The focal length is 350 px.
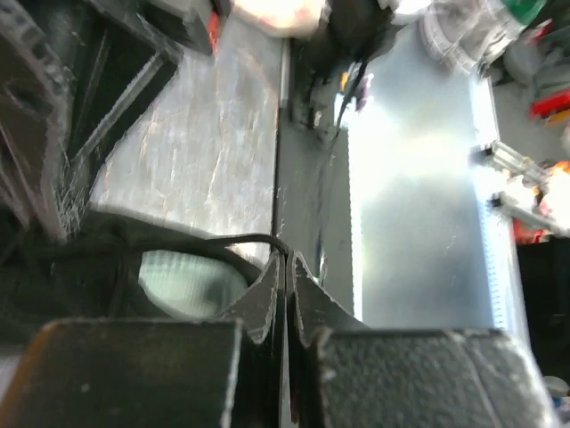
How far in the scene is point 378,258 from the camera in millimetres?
464

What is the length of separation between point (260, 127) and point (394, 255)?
25.2 centimetres

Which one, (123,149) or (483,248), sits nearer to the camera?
(123,149)

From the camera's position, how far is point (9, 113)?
2.96 inches

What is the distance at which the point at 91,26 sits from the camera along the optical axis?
0.086 metres

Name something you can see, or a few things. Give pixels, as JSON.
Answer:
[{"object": "thin black lace", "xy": [233, 240]}]

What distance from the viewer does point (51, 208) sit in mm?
108

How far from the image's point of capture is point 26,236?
0.173 metres

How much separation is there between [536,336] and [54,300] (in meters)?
0.992

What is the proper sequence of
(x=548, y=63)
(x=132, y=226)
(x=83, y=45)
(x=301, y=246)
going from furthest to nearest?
(x=548, y=63), (x=301, y=246), (x=132, y=226), (x=83, y=45)

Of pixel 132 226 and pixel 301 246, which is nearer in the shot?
pixel 132 226

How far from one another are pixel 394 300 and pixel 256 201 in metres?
0.234

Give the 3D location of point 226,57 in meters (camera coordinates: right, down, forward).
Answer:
(-0.072, -0.178, 0.392)

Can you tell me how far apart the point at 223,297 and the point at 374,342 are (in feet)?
0.820

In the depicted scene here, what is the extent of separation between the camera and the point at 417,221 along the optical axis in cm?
53.6

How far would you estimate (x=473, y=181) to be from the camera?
2.226ft

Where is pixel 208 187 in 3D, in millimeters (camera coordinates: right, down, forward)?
(-80, -27, 345)

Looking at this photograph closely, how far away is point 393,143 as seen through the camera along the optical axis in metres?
0.543
